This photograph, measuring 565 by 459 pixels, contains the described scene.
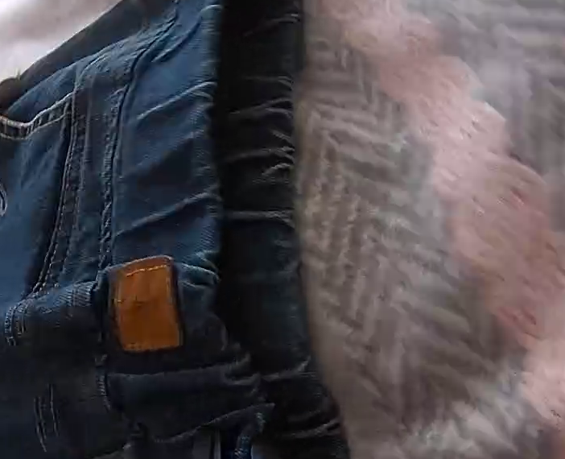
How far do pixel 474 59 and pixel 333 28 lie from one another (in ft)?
0.19

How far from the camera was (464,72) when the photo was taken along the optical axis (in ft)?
0.50

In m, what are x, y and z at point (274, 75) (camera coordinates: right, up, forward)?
(-0.002, 0.051, 0.190)

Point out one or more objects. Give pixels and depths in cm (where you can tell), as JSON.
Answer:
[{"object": "gathered waistband", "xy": [263, 126], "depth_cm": 18.5}, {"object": "jeans", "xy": [15, 264]}]

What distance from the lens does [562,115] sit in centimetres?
12.9

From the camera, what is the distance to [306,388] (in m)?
0.15

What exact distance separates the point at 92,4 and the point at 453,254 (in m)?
0.29

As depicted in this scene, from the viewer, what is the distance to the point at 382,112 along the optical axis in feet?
0.55

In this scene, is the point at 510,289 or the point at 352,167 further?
the point at 352,167

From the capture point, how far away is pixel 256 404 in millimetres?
145

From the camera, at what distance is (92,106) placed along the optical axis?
0.21 m

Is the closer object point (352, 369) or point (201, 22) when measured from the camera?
point (352, 369)

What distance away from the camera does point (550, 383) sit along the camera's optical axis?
0.377 ft

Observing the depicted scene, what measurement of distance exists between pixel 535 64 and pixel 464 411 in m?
0.09

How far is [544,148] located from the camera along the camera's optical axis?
0.13 metres

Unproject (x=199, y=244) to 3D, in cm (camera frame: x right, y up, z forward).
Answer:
(-2.4, -0.4, 17.2)

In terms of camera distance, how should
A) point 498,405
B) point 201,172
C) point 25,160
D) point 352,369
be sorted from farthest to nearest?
point 25,160 > point 201,172 > point 352,369 > point 498,405

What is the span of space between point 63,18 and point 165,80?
0.740 feet
